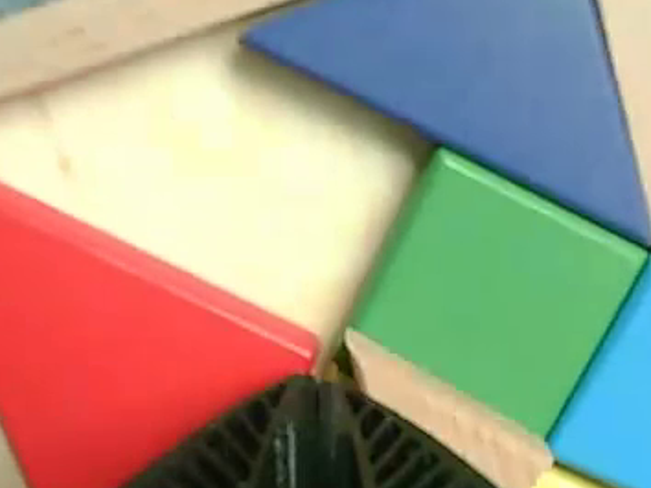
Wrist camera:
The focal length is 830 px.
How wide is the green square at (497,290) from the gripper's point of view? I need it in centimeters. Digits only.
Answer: 3.5
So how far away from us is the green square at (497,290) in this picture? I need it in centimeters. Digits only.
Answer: 12.2
